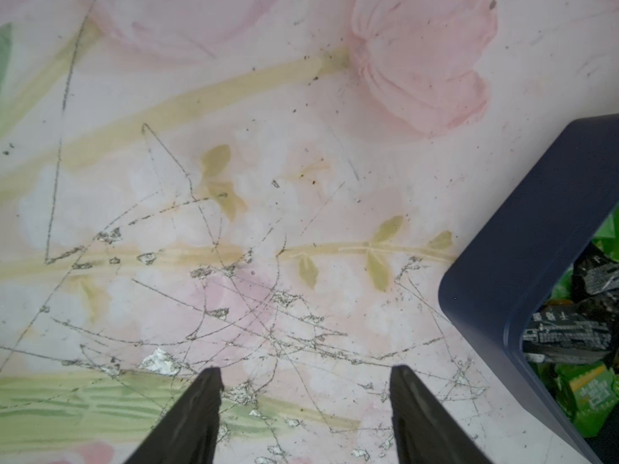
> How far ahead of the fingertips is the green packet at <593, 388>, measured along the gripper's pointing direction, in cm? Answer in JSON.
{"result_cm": 7.5}
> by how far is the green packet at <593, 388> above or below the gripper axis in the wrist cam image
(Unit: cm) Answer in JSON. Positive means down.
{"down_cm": 11.2}
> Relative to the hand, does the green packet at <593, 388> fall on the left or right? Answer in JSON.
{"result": "right"}
